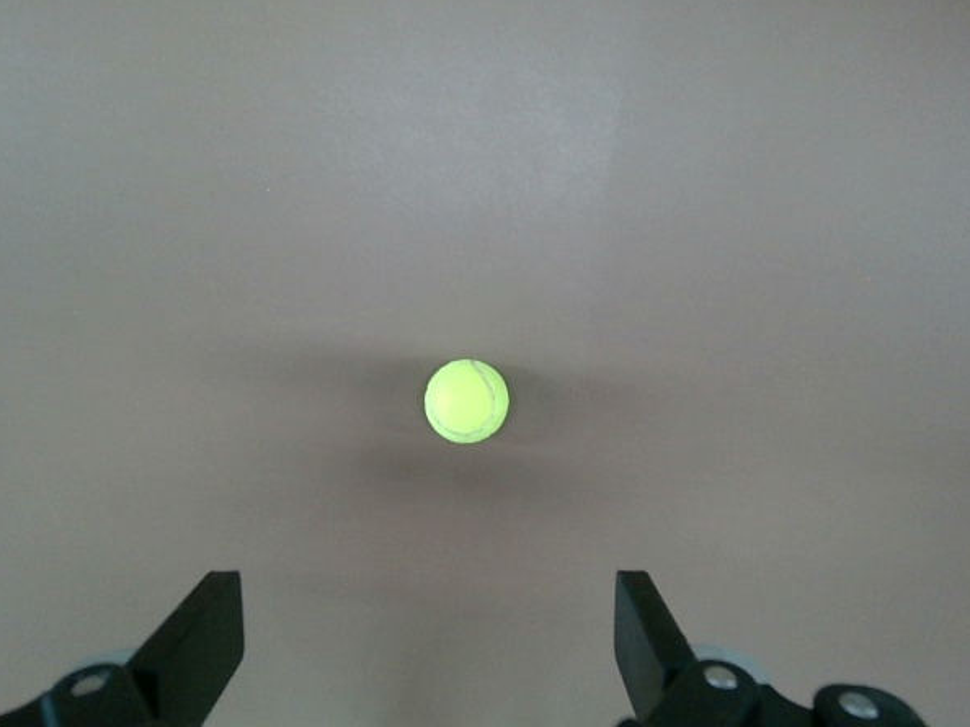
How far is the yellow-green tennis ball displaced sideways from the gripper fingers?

right by 0.8 centimetres

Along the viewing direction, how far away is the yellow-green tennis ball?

48.2 centimetres

